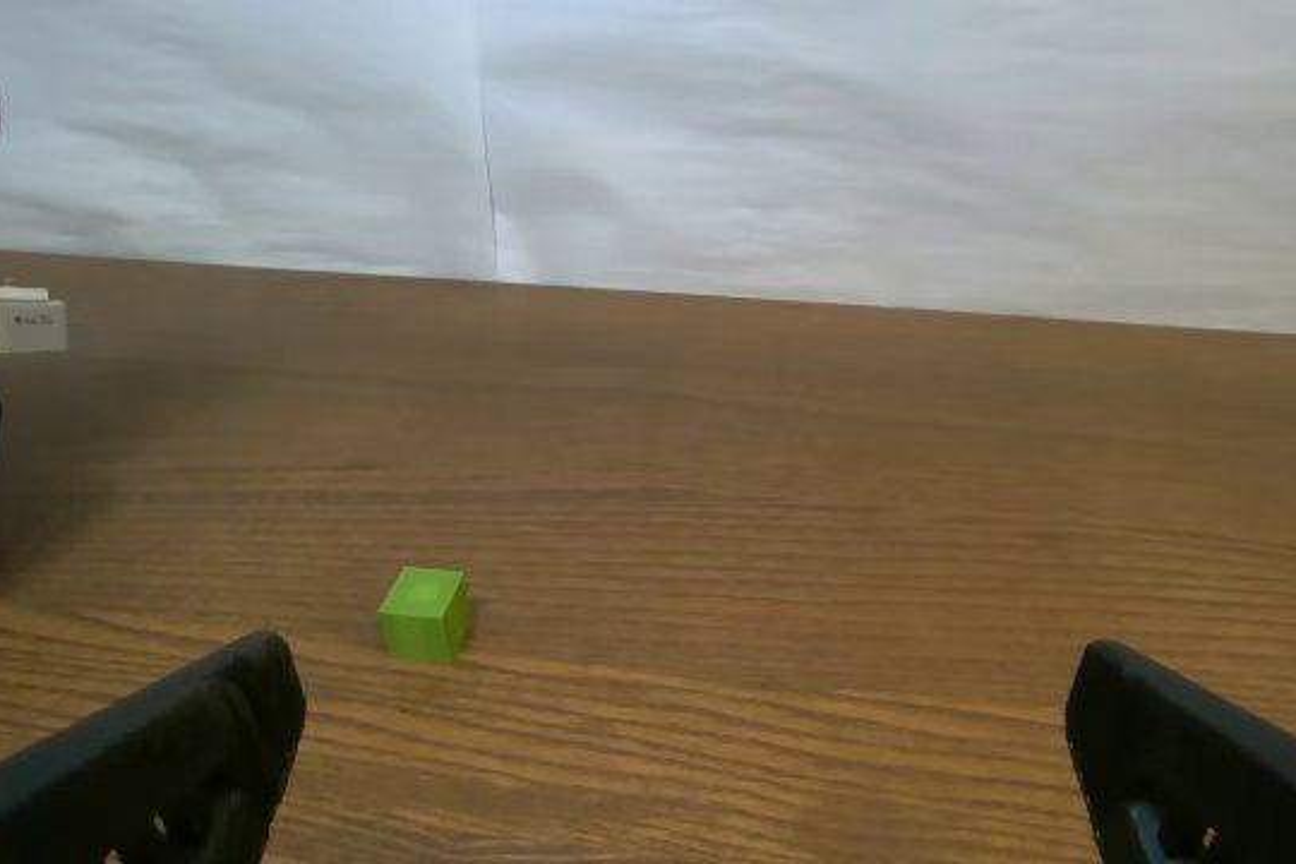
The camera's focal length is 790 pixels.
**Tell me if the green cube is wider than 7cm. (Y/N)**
N

